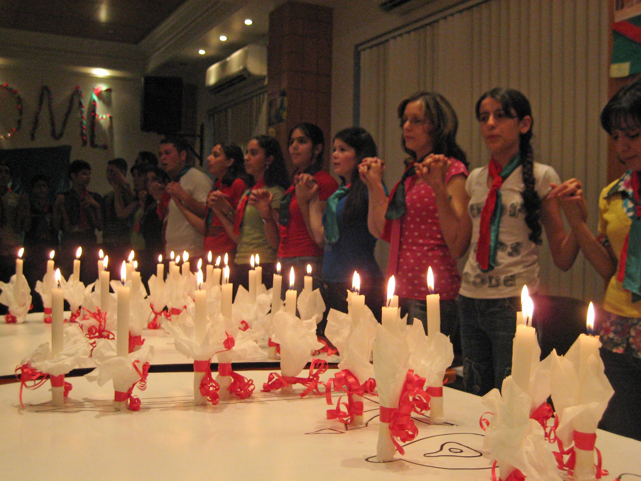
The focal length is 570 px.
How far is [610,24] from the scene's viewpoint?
2449mm

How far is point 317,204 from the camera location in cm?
271

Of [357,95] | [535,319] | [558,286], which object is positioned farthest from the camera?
[357,95]

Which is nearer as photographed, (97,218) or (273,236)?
(273,236)

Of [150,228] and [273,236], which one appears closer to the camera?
[273,236]

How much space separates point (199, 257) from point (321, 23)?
222 centimetres

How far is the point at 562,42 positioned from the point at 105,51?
226 inches

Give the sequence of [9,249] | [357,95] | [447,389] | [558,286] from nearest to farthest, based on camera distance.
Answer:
[447,389], [558,286], [357,95], [9,249]

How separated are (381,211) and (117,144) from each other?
5.78m

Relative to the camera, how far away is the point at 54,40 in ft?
21.7

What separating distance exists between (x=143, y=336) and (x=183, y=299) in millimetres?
175

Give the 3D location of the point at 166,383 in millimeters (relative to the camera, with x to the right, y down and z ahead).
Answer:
(-343, 318, 1273)

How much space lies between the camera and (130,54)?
707 centimetres

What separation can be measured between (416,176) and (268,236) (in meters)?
1.18

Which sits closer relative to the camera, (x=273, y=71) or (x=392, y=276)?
(x=392, y=276)

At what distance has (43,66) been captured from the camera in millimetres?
6699

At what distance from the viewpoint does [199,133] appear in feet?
23.3

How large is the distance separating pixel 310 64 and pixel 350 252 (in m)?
2.51

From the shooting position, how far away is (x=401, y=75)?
12.7 feet

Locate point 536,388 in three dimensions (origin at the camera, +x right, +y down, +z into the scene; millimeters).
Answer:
(308, 211, 815)

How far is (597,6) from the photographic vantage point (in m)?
2.66

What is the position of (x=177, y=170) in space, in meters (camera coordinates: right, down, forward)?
(-1.07, -0.53, 4.30)

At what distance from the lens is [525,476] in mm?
736
